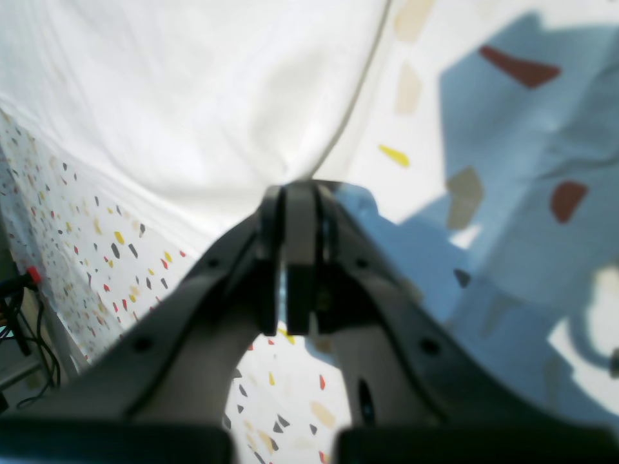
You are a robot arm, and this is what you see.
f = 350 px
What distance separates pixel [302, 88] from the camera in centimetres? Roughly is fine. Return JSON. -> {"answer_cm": 10}
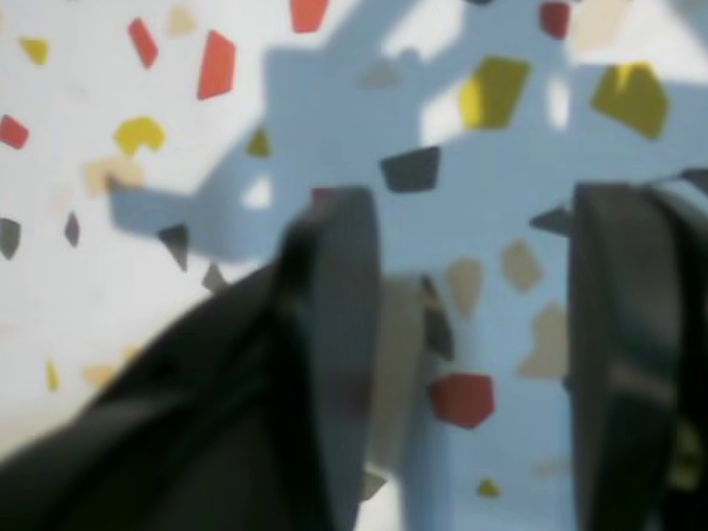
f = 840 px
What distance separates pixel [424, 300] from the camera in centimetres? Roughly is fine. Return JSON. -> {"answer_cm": 16}
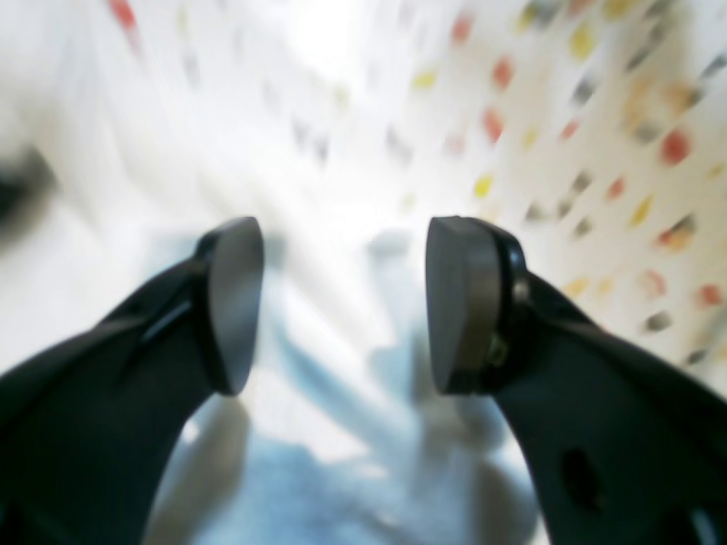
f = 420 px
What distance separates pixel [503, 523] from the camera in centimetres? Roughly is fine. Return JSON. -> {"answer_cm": 14}
